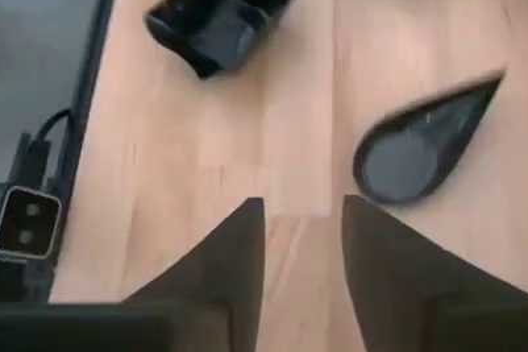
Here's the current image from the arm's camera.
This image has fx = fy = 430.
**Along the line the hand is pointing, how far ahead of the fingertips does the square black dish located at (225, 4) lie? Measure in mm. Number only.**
211

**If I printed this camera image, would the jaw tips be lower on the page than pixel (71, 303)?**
no

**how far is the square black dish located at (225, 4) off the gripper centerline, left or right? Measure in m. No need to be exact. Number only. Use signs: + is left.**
0.04

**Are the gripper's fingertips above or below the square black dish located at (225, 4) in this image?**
below

